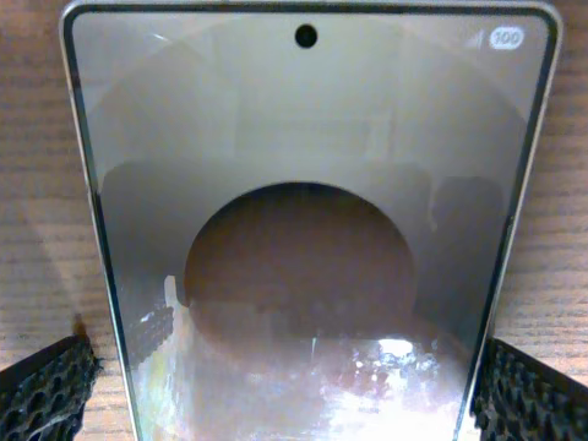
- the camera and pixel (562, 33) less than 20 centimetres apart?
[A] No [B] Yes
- B
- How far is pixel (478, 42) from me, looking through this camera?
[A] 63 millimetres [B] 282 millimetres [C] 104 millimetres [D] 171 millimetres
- A
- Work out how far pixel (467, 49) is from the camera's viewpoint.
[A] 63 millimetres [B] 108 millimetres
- A
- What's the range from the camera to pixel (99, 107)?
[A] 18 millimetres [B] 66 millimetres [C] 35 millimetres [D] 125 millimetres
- B
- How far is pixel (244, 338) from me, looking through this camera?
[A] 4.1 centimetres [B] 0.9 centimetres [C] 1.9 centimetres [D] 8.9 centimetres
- D
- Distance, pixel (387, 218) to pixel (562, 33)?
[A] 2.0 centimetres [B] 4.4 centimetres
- B
